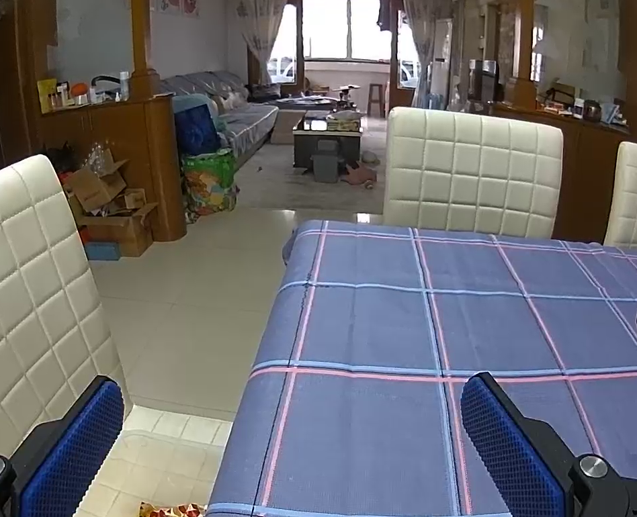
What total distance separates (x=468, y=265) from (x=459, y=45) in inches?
200.23

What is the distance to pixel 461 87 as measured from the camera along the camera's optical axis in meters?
4.73

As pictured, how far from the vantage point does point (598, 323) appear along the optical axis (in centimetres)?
47.7

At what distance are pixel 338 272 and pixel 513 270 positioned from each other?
27.9 cm

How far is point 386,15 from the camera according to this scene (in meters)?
5.08

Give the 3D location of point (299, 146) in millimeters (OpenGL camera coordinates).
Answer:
(-157, 961, -3458)

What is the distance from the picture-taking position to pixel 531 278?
0.58 meters

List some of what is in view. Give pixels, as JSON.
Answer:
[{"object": "clear box", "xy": [185, 430]}]

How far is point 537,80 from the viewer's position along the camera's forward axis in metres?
2.15

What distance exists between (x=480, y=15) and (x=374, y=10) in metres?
1.69

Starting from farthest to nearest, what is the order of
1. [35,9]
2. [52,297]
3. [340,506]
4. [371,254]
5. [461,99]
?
[461,99] → [35,9] → [371,254] → [52,297] → [340,506]

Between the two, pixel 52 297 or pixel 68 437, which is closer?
pixel 68 437

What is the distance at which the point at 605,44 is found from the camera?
1843mm

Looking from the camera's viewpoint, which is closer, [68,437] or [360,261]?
[68,437]

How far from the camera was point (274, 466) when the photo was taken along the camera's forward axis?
1.004 feet

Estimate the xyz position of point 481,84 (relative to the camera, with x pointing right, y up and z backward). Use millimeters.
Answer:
(1897, 1995, -4230)

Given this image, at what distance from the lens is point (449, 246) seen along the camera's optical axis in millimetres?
671

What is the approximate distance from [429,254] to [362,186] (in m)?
2.77
